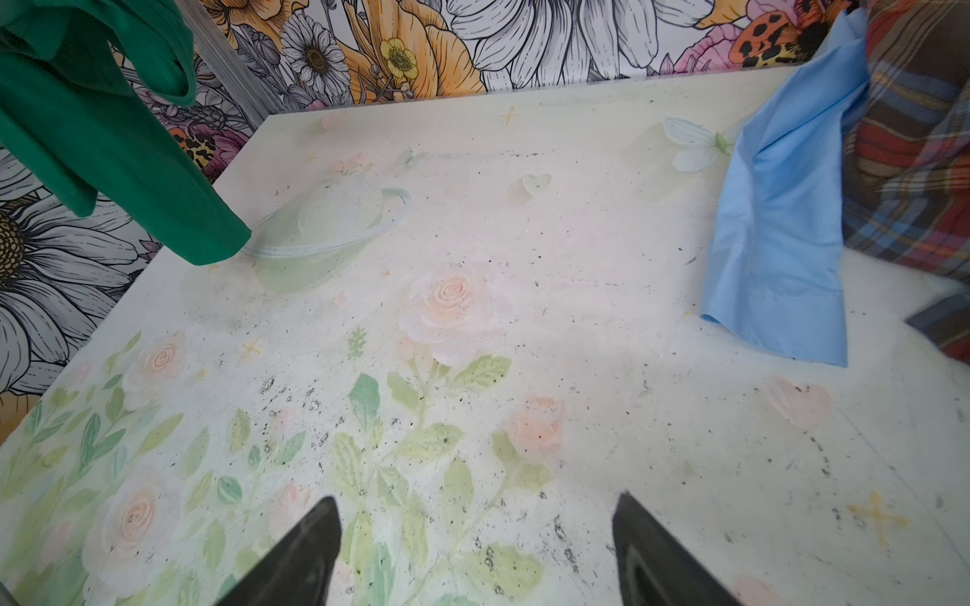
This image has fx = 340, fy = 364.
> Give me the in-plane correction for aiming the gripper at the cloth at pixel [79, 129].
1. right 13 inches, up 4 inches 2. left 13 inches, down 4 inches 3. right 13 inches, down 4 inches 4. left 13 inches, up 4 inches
4.
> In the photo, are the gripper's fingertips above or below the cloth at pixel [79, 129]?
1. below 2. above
1.
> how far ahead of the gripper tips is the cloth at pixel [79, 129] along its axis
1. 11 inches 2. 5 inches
1.
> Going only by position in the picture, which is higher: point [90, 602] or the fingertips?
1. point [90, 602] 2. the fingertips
2.
